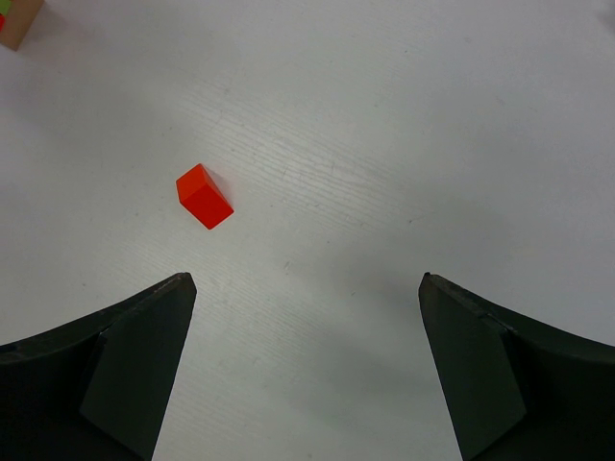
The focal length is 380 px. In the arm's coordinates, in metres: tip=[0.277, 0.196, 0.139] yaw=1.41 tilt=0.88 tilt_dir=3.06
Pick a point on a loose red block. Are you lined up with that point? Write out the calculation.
Loose red block: pixel (204, 197)
Going straight down, the gripper lands at: (323, 260)
Error right in the image ≈ -0.087 m
Error up in the image ≈ 0.047 m
Image right, in the arm's axes = (cos(yaw), sin(yaw)) = (cos(1.41), sin(1.41)) = (0.160, 0.987)
Image up, in the arm's axes = (-sin(yaw), cos(yaw)) = (-0.987, 0.160)
Move = error right × image right + error up × image up = -0.087 × (0.160, 0.987) + 0.047 × (-0.987, 0.160) = (-0.060, -0.078) m
New position = tip + move = (0.277, 0.196) + (-0.060, -0.078) = (0.217, 0.118) m
Distance to move = √((-0.060)² + (-0.078)²) = 0.098 m
Lined up (within 0.02 m)? 0.098 ≥ 0.02, so no
